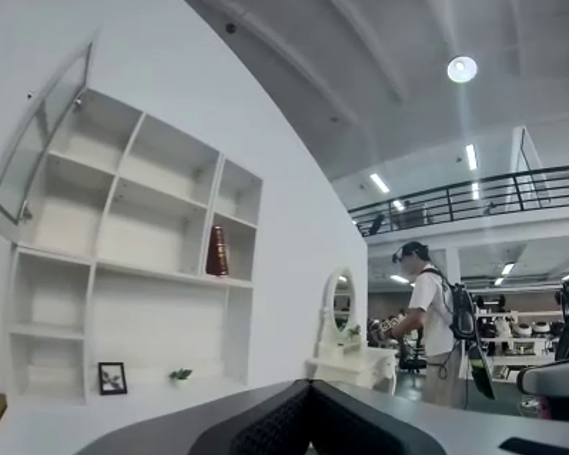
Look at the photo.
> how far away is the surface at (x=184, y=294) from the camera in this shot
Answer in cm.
Approximately 106.0 cm
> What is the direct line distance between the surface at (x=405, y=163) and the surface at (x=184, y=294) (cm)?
Approximately 537.3 cm
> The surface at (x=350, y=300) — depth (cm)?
Approximately 216.3 cm
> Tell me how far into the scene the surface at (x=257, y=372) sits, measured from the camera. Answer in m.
Approximately 1.175 m
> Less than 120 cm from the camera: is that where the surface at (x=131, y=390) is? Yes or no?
Yes
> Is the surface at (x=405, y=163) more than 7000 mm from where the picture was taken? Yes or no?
No
